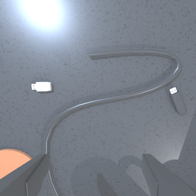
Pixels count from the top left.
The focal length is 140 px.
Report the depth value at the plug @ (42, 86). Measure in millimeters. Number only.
196
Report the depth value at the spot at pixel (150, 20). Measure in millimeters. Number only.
184
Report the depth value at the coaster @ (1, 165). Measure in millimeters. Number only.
219
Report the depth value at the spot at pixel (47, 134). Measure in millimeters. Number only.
206
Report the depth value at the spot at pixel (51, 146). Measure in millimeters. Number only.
216
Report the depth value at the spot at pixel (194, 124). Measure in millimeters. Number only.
203
